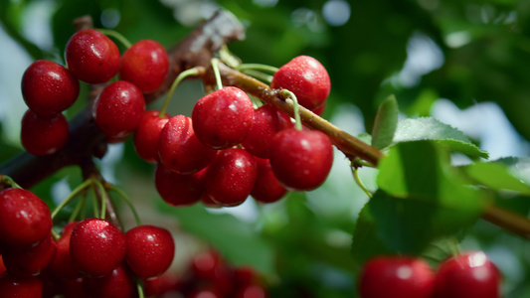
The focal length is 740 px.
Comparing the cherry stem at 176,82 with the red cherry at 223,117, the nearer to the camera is the red cherry.
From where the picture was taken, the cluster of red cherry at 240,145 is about 27.1 cm away.
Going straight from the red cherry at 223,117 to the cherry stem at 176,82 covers 5.0 cm.
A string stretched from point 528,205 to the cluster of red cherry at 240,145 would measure 10.2 cm.
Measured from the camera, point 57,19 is 40.1 cm away.
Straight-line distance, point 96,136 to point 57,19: 12.8 cm.
